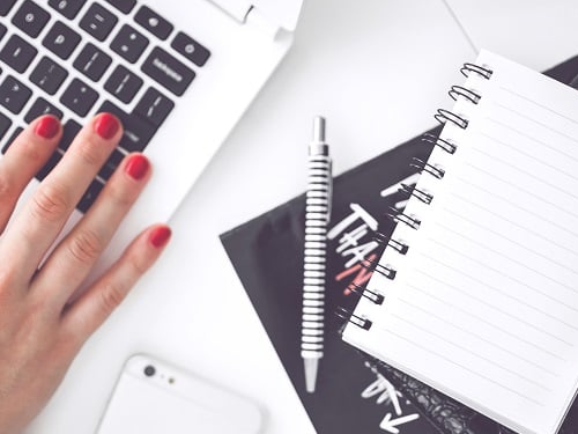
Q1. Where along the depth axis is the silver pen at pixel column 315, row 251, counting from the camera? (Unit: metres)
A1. roughly 0.443 meters

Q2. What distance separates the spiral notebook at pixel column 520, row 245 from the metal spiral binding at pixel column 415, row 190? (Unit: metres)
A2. roughly 0.053 meters

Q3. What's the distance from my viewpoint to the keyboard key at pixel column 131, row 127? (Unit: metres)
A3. roughly 0.435 meters

